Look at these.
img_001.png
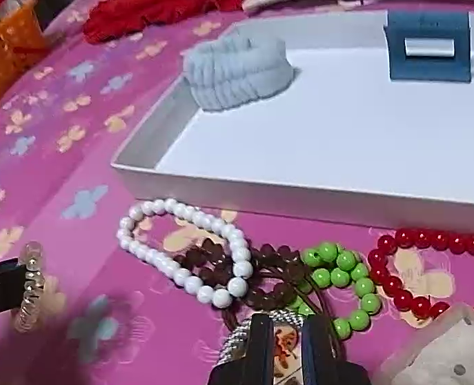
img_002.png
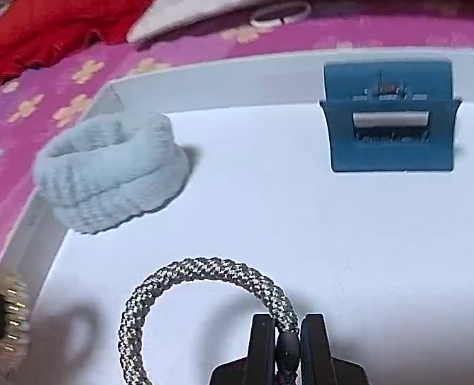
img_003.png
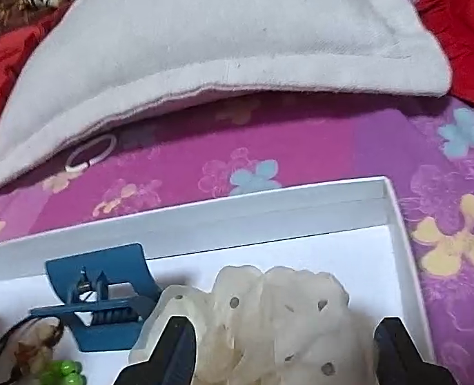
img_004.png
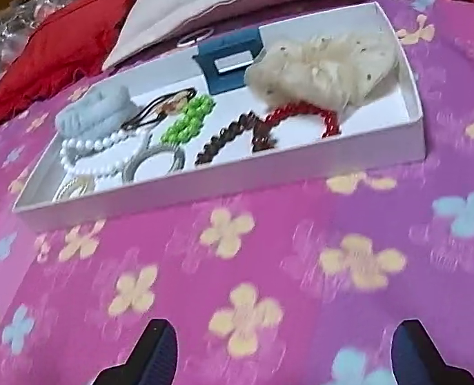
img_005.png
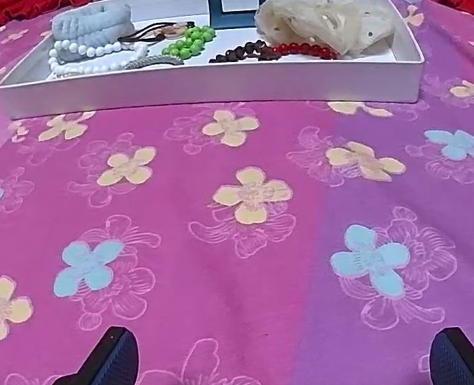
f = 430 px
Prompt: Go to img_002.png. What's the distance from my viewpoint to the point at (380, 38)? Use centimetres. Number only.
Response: 29.2

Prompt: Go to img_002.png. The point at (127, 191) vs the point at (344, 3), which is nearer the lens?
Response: point at (127, 191)

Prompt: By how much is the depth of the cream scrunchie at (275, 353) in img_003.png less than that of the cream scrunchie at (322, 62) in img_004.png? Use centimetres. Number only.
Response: 17.4

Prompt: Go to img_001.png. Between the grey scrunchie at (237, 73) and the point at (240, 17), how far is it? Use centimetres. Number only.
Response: 22.5

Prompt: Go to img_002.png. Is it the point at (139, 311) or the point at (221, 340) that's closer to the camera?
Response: point at (139, 311)

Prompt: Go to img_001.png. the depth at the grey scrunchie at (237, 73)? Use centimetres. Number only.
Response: 32.7

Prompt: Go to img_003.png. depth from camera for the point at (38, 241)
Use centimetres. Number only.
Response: 25.9

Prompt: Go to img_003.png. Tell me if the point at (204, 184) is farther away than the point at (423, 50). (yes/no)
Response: Yes.

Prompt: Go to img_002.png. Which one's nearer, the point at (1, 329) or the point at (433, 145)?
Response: point at (1, 329)

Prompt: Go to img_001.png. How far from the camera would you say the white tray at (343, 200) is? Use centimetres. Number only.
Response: 20.8

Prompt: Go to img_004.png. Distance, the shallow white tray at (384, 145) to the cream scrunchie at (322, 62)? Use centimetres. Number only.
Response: 9.8

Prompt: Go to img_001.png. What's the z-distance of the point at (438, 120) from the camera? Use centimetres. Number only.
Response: 25.9

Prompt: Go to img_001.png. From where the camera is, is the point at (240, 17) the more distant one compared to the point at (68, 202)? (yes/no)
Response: Yes.

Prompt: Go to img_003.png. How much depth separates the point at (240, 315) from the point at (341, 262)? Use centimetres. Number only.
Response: 5.5

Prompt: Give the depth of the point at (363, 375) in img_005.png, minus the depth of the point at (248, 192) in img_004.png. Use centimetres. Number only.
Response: -14.3

